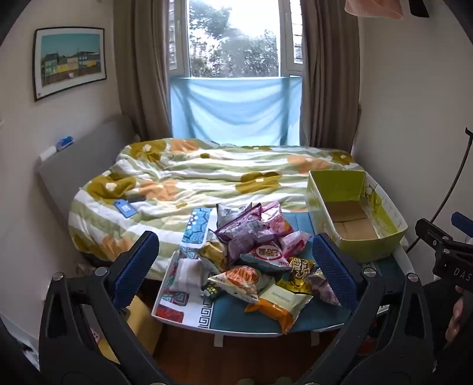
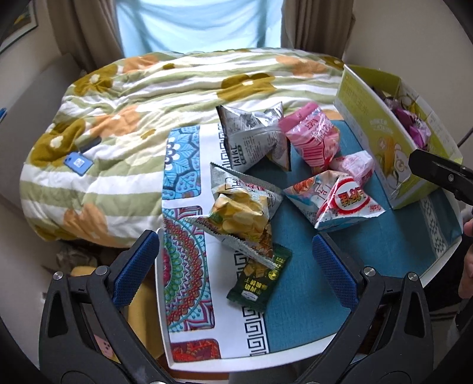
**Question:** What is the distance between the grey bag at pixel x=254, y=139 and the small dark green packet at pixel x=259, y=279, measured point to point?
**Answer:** I'd say 20 cm.

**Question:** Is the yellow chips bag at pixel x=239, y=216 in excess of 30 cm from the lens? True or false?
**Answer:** false

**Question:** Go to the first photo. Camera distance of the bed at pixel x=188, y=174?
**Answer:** It's about 125 cm away.

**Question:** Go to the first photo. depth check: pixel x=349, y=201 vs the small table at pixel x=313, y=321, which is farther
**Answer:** Probably pixel x=349, y=201.

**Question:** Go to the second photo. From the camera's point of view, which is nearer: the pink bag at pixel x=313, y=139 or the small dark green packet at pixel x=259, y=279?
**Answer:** That's the small dark green packet.

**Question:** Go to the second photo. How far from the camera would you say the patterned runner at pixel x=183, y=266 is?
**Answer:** About 24 cm.

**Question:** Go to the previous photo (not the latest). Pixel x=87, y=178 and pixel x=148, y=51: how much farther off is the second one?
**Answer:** by 17 cm

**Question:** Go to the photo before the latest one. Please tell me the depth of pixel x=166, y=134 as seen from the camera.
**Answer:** Close to 154 cm.

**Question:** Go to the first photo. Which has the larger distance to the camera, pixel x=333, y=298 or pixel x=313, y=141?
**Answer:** Probably pixel x=313, y=141.

